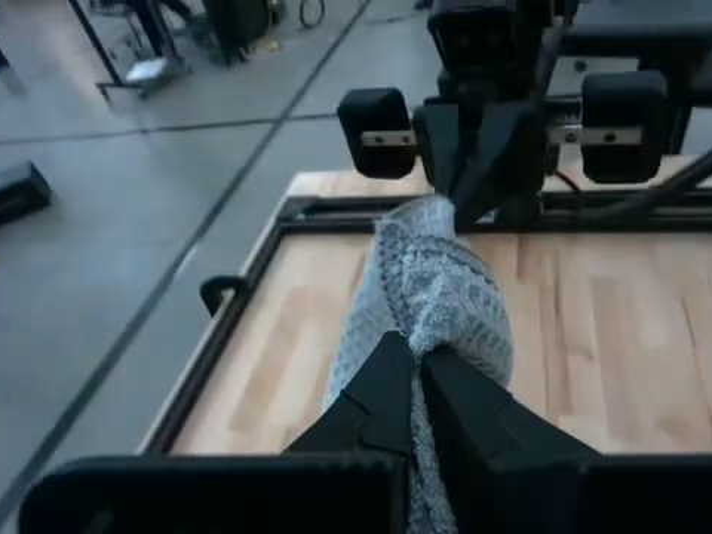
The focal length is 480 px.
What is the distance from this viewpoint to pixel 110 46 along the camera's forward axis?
4.777m

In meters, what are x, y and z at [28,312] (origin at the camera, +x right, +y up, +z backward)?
(-1.499, -0.208, -2.217)

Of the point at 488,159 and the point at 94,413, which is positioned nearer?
the point at 488,159

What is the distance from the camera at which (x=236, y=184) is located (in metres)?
2.686

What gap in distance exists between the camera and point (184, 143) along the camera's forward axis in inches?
126.30

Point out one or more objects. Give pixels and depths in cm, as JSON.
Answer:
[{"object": "towel", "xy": [411, 340], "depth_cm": 10.1}]

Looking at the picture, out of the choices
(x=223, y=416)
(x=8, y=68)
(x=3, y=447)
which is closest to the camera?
(x=223, y=416)

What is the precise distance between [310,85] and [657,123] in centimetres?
353.1

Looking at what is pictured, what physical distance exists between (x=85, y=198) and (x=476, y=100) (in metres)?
3.145

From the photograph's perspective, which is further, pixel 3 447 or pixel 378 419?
pixel 3 447

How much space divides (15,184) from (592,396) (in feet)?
10.743

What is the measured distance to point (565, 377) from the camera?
496mm

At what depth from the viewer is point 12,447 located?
1671 millimetres

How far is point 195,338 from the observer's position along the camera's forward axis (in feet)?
6.158

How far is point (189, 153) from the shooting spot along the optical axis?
308.2 centimetres

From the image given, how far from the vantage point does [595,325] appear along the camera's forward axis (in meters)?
0.534

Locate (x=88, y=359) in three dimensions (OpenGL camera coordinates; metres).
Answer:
(-1.061, -0.368, -1.915)

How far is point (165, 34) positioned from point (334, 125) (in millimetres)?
2287
